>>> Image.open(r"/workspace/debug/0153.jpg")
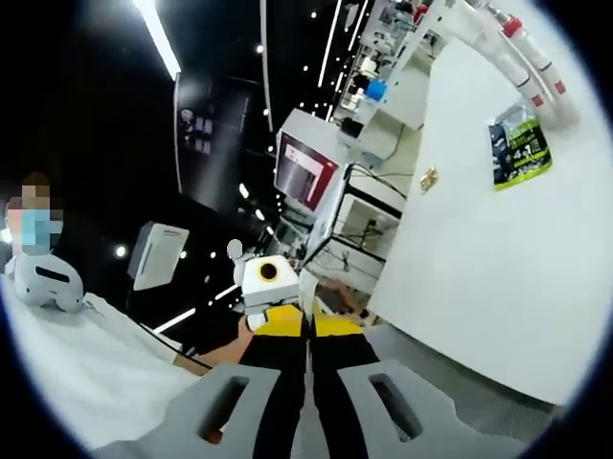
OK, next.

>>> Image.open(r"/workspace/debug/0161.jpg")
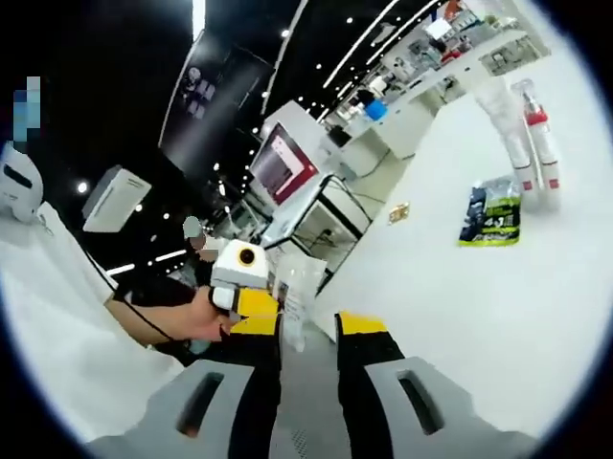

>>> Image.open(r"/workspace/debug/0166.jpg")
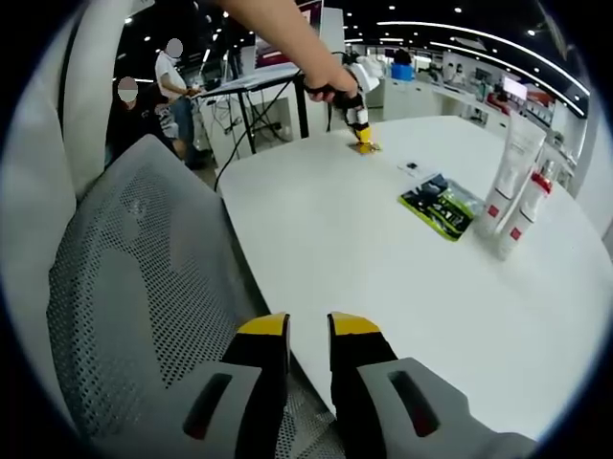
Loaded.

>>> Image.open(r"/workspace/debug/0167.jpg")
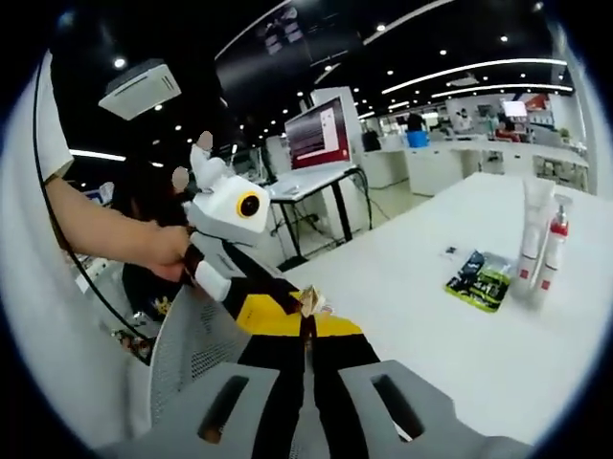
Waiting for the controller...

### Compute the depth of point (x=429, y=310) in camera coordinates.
26.3 cm

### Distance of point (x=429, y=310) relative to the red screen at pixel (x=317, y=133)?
63.7 cm

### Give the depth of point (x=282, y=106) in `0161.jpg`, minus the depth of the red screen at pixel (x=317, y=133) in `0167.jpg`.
356.2 cm

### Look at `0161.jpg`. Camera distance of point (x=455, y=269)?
24.5 cm

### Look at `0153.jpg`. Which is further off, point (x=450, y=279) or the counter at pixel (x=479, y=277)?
point (x=450, y=279)

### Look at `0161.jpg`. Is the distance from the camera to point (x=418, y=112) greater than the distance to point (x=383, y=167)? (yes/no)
no

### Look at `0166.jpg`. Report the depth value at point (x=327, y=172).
36.6 cm

